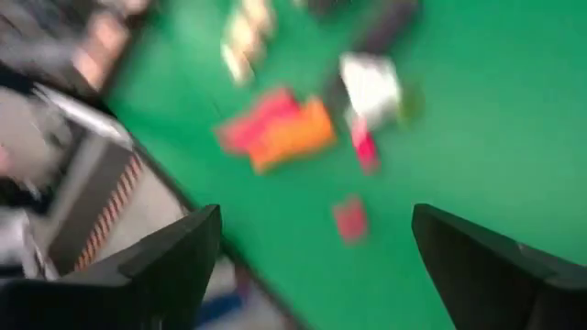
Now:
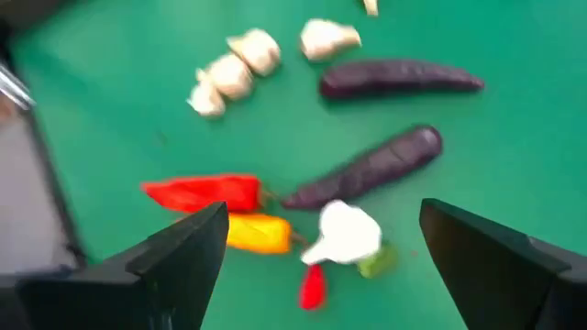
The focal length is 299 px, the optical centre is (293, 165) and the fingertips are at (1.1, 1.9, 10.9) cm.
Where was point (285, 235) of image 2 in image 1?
[323, 113]
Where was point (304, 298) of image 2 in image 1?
[363, 165]
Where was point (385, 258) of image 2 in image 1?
[414, 105]
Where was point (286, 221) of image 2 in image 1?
[318, 98]
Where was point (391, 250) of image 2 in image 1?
[417, 95]
